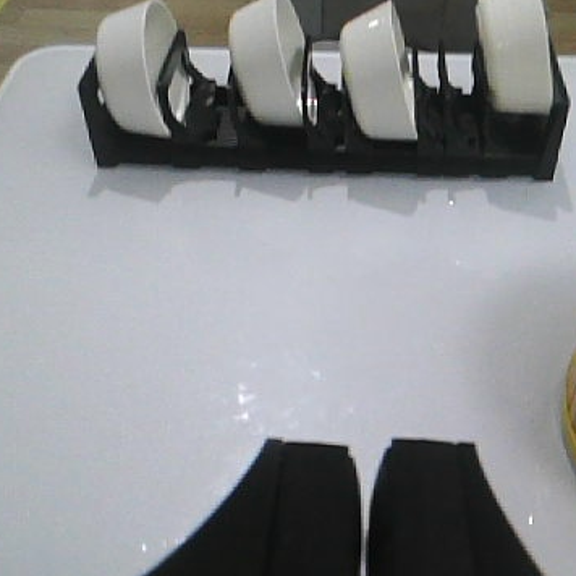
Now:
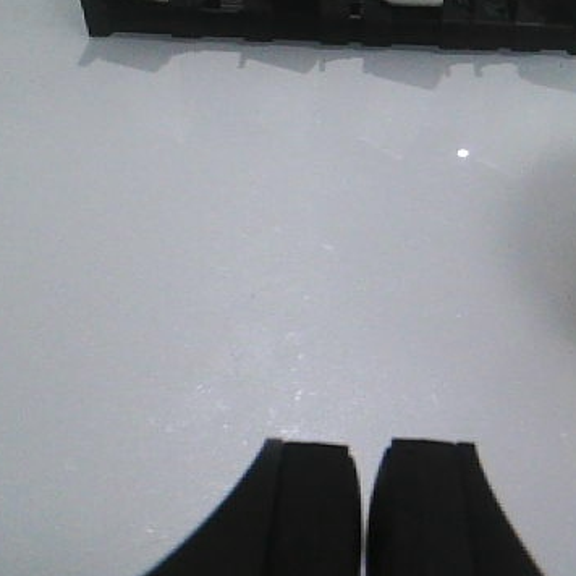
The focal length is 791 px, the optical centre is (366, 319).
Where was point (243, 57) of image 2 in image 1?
[238, 186]
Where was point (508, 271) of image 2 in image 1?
[479, 395]
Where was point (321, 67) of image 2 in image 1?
[309, 194]
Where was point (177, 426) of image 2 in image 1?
hidden
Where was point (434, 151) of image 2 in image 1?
[411, 271]
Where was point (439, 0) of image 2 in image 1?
[413, 135]
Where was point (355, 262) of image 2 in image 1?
[341, 389]
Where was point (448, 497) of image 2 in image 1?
on the gripper
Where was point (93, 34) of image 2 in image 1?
[101, 165]
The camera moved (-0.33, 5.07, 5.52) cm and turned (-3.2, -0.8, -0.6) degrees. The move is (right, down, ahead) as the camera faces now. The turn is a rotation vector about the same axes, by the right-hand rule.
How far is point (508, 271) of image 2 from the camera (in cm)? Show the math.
In image 1: (479, 395)
Lens distortion: small
With the camera's turn undone = (479, 395) rotated by (3.2, 0.8, 0.6) degrees = (489, 352)
Disparity in y = 352 - 271 = 81 px
Pixels from centre = 352 - 319 = 33 px
Depth = (focal length * move down - pixels from centre * move ahead) / disparity = (791 * 5.07 - 33 * 5.52) / 81 = (4010.37 - 182.16) / 81 = 3828.21 / 81 = 47.3 cm
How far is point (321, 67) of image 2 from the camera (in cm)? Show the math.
In image 1: (309, 194)
Lens distortion: small
With the camera's turn undone = (309, 194) rotated by (3.2, 0.8, 0.6) degrees = (321, 148)
Disparity in y = 148 - 67 = 81 px
Pixels from centre = 148 - 319 = -171 px
Depth = (focal length * move down - pixels from centre * move ahead) / disparity = (791 * 5.07 - (-171) * 5.52) / 81 = (4010.37 - (-943.92)) / 81 = 4954.29 / 81 = 61.2 cm
